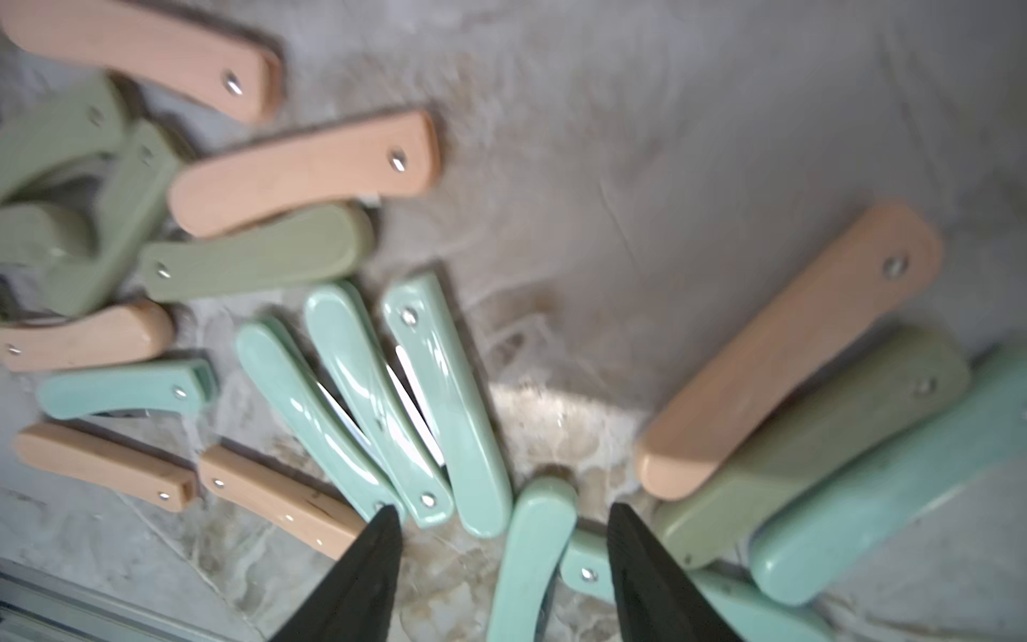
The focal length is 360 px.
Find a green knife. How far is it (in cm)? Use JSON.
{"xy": [911, 377], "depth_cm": 9.7}
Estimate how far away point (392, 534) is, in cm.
8.9
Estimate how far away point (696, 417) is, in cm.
11.0
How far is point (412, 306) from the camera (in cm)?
12.0
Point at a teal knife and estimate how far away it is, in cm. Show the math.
Position in the image: (337, 317)
Endpoints: (320, 286), (433, 525)
Apparent size = sqrt((433 - 320)^2 + (525 - 286)^2) = 264 px
Actual size ≈ 9.6 cm
Depth = focal length * actual size / apparent size = 360 * 9.6 / 264 = 13.1 cm
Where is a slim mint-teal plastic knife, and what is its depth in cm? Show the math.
Position in the image: (918, 469)
Endpoints: (877, 447), (925, 511)
Apparent size = sqrt((925 - 877)^2 + (511 - 447)^2) = 80 px
Actual size ≈ 2.3 cm
Depth = focal length * actual size / apparent size = 360 * 2.3 / 80 = 10.3 cm
